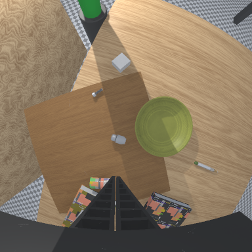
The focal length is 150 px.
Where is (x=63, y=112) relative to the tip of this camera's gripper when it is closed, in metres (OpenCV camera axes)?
(-0.167, -0.095, 0.274)

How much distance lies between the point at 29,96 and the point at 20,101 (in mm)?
70

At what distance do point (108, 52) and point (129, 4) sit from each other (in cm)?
20.1

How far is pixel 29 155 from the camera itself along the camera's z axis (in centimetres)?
89.7

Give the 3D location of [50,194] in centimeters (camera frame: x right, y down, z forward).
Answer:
(-24.7, 22.7, 43.2)

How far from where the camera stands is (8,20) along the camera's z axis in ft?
1.11

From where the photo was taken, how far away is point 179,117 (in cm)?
41.5

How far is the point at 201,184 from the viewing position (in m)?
0.44

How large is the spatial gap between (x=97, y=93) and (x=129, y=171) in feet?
0.78

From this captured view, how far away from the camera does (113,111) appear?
42.0 centimetres

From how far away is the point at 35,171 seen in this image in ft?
3.48

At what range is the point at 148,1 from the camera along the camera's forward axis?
400mm

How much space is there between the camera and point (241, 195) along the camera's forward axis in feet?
1.49

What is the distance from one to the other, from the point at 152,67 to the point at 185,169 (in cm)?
31.6

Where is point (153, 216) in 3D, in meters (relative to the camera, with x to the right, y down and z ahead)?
(0.088, 0.275, 0.413)

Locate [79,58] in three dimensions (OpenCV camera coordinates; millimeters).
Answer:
(-378, -550, 1141)

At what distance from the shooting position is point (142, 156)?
16.91 inches

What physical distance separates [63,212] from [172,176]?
377 millimetres

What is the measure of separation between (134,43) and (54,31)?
536 mm
